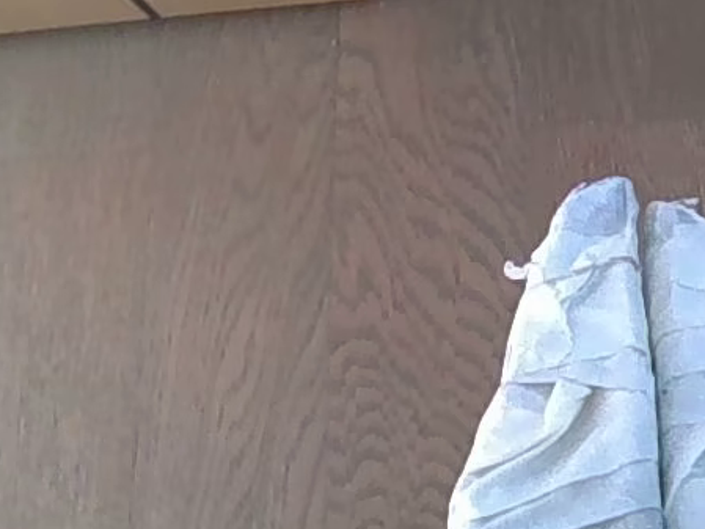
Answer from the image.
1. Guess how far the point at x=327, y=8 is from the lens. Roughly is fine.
The depth is 73 centimeters.
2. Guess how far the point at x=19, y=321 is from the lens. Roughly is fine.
The depth is 74 centimeters.
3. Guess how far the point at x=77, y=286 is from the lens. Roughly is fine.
The depth is 73 centimeters.
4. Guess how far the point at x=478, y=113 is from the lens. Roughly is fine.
The depth is 69 centimeters.
